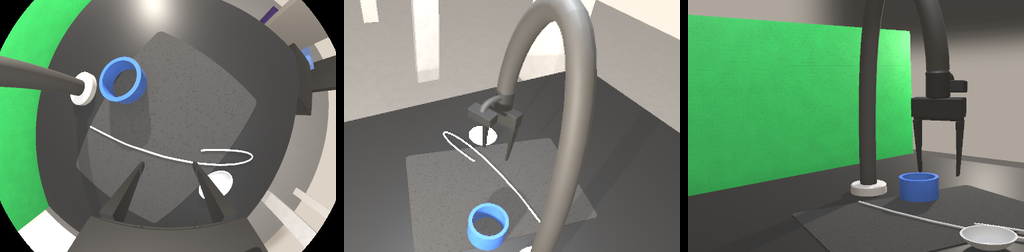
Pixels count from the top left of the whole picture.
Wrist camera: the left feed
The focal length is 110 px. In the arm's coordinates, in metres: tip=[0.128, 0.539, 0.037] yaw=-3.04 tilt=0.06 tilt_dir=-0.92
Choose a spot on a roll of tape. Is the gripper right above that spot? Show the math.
Roll of tape: pixel (112, 75)
Spot straight below the gripper: (170, 147)
Offset right in the image ≈ -0.129 m
Offset up in the image ≈ 0.164 m
Image right, in the arm's axes = (cos(yaw), sin(yaw)) = (cos(-3.04), sin(-3.04)) = (-0.995, -0.101)
Image up, in the arm's axes = (-sin(yaw), cos(yaw)) = (0.101, -0.995)
Move = offset right × image right + offset up × image up = -0.129 × (-0.995, -0.101) + 0.164 × (0.101, -0.995) = (0.145, -0.150) m
Goal = tip + move = (0.128, 0.539) + (0.145, -0.150) = (0.273, 0.389) m
Length of the move = √(0.145² + (-0.150)²) = 0.209 m
Lined up (within 0.02 m)? 0.209 ≥ 0.02, so no
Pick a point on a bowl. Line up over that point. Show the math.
Bowl: pixel (220, 182)
Spot straight below the gripper: (170, 147)
Offset right in the image ≈ 0.130 m
Offset up in the image ≈ -0.095 m
Image right, in the arm's axes = (cos(yaw), sin(yaw)) = (cos(-3.04), sin(-3.04)) = (-0.995, -0.101)
Image up, in the arm's axes = (-sin(yaw), cos(yaw)) = (0.101, -0.995)
Move = offset right × image right + offset up × image up = 0.130 × (-0.995, -0.101) + (-0.095) × (0.101, -0.995) = (-0.139, 0.081) m
Goal = tip + move = (0.128, 0.539) + (-0.139, 0.081) = (-0.011, 0.620) m
Length of the move = √((-0.139)² + 0.081²) = 0.161 m
Lined up before moving (within 0.02 m)? 0.161 ≥ 0.02, so no
